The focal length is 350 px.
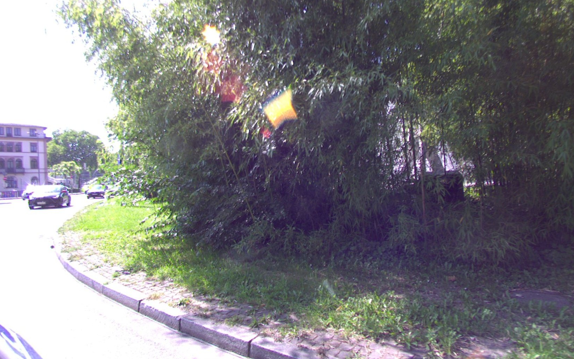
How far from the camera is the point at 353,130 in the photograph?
16.3 feet

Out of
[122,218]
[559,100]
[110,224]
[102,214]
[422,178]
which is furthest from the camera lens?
[102,214]

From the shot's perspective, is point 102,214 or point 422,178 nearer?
point 422,178

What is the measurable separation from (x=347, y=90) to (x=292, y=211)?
287 cm

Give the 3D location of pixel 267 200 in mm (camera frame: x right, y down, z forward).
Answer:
(-339, 373, 6442)

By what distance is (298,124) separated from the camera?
15.2ft

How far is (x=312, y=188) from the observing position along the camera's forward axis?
22.0 ft

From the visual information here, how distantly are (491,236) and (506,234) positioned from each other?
0.22 metres

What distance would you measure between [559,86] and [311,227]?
14.0ft

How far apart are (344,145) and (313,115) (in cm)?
80

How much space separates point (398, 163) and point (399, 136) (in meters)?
0.34

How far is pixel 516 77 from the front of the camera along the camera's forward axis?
4500mm

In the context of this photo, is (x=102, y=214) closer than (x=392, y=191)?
No

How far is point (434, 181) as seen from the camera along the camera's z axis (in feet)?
15.8

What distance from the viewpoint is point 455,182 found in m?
4.17

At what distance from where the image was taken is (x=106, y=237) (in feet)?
27.9

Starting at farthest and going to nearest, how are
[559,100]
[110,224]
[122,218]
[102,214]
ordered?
[102,214]
[122,218]
[110,224]
[559,100]

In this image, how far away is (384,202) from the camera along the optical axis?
474 cm

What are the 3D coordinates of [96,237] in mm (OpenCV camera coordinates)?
(-4496, 1330, 8419)

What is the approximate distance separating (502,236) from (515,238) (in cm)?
15

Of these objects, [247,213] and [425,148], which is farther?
[247,213]

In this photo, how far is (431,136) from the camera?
14.1 ft

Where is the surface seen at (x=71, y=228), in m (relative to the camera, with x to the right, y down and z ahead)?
(-6.44, 1.43, 10.67)
